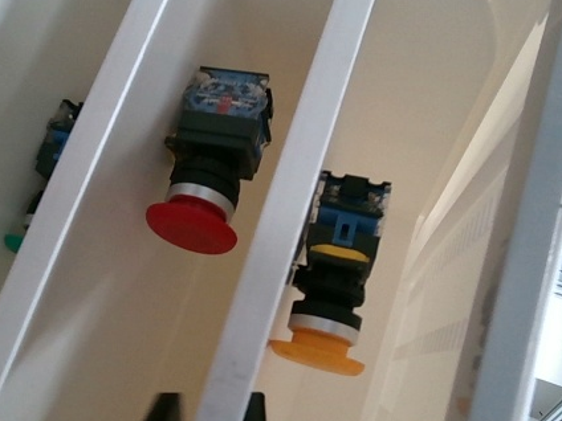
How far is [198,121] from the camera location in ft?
0.652

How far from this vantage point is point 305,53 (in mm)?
259

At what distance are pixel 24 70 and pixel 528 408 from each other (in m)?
0.218

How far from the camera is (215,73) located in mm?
211

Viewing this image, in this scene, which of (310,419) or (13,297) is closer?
(13,297)

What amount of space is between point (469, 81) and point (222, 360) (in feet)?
0.651

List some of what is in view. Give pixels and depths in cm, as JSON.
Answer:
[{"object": "drawer", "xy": [252, 344], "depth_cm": 13.6}, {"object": "button", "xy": [330, 305], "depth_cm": 21.1}, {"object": "red mushroom-capped switch", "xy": [202, 178], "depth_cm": 19.8}]

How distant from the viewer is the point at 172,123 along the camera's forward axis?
0.204 m

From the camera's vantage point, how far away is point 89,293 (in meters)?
0.176

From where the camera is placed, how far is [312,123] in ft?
0.504

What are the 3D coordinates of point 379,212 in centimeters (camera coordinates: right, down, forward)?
(4.1, 0.1, 21.9)

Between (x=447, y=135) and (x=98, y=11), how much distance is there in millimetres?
205

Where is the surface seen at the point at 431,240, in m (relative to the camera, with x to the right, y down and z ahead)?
(0.103, 0.021, 0.363)

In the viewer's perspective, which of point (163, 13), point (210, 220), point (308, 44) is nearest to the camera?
point (163, 13)

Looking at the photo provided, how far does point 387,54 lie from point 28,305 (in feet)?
0.648

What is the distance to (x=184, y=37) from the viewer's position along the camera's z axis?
0.640 feet

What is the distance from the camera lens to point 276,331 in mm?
220

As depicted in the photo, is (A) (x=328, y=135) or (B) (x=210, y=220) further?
(B) (x=210, y=220)
